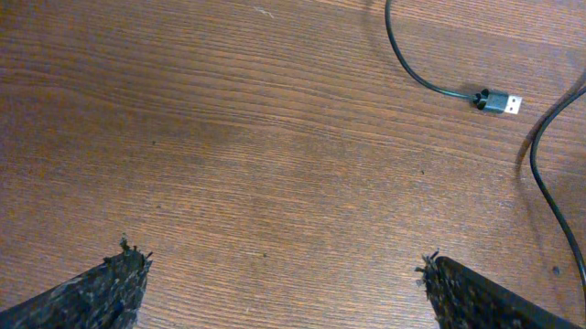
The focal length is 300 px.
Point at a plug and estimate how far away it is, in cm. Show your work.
Pixel: (495, 101)
Endpoints: (475, 97), (519, 107)
Apparent size = √((519 - 475)² + (107 - 97)²) = 45 px
Actual size ≈ 3.2 cm
Depth = focal length · actual size / apparent size = 300 · 3.2 / 45 = 21.3 cm
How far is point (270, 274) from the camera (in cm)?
18.4
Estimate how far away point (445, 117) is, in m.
0.21
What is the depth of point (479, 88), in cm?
22.0
